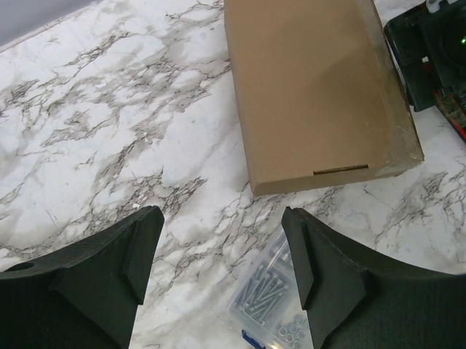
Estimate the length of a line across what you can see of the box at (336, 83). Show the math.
Actual size ≈ 18.8 cm
Opposite edges: (236, 99), (396, 74)
Apparent size = √((396 - 236)² + (99 - 74)²) = 162 px
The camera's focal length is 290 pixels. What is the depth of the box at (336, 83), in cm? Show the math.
Distance from the camera = focal length × actual size / apparent size = 290 × 18.8 / 162 = 33.7 cm
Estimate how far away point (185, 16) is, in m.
0.425
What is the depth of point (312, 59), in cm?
33.3
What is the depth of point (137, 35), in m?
0.416
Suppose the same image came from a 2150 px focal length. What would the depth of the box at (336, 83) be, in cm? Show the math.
Distance from the camera = focal length × actual size / apparent size = 2150 × 18.8 / 162 = 249.5 cm
